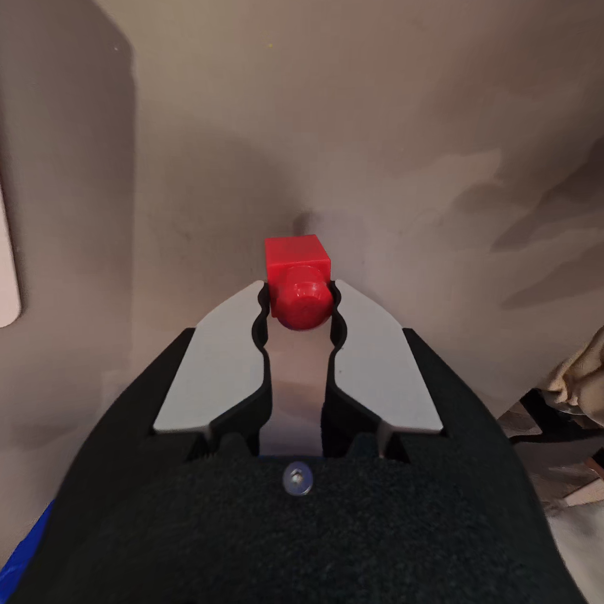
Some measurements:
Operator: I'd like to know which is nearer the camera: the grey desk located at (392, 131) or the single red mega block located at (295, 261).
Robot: The single red mega block
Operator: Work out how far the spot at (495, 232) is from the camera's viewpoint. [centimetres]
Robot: 19 cm
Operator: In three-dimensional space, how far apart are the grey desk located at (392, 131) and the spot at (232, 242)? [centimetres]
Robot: 12 cm
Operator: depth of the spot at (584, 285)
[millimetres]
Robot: 222 mm
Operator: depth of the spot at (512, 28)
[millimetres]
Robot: 130 mm
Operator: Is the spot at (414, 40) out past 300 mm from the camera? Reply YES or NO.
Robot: NO
